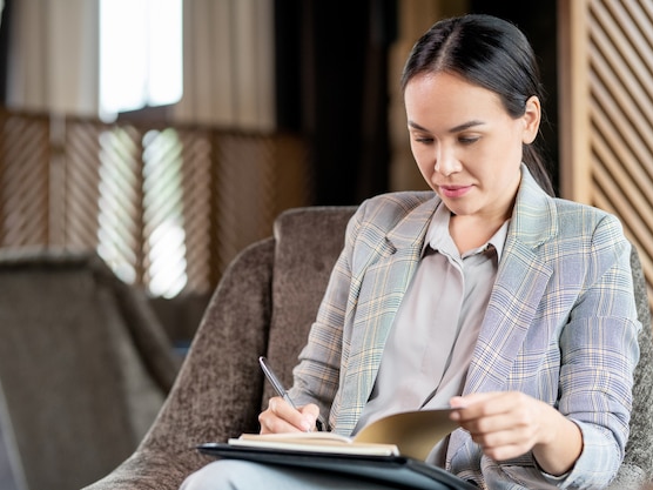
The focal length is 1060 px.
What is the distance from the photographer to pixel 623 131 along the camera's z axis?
3.15 meters

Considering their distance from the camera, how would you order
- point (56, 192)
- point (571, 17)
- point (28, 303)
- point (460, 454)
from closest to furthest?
point (460, 454) → point (28, 303) → point (571, 17) → point (56, 192)

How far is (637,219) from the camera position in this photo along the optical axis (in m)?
3.21

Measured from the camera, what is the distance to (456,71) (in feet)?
4.01

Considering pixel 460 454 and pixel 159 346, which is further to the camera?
pixel 159 346

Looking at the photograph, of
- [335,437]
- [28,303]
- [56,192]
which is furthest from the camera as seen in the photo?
[56,192]

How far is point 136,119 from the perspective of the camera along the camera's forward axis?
6.44 metres

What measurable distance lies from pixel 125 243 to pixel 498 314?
499 cm

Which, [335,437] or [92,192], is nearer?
[335,437]

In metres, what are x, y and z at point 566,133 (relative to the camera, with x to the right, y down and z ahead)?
(0.70, -0.32, 3.08)

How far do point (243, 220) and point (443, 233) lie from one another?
5057 millimetres

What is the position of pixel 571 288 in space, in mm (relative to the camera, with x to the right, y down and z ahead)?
(277, 49, 1205)

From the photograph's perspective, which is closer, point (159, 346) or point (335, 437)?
point (335, 437)

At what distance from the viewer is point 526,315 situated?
1201mm

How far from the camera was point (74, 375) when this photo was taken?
2.51 m

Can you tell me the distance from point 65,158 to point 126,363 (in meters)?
3.54

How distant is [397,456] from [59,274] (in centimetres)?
172

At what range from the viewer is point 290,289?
1587 millimetres

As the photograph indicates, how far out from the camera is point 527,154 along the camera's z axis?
1411mm

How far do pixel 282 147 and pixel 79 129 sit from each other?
124 centimetres

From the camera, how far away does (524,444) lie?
101cm

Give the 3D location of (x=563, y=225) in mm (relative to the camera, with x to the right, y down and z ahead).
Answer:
(283, -24, 1274)

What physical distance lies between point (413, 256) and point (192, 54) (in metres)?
5.40
